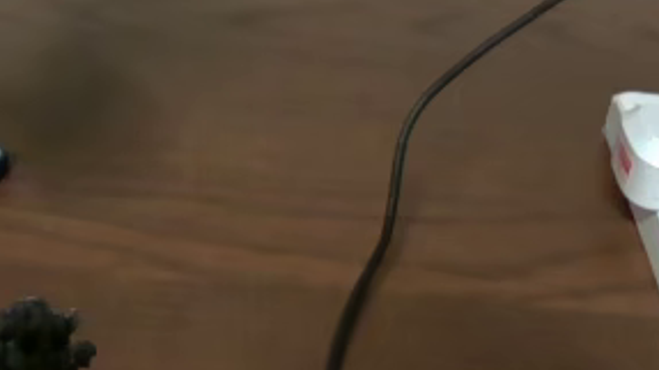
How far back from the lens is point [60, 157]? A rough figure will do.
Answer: 16 inches.
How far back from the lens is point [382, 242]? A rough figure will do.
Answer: 14 inches.
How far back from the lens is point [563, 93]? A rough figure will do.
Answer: 17 inches.
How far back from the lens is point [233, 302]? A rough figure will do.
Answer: 13 inches.
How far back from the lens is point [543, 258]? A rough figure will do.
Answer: 13 inches.
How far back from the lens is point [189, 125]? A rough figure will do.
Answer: 16 inches.
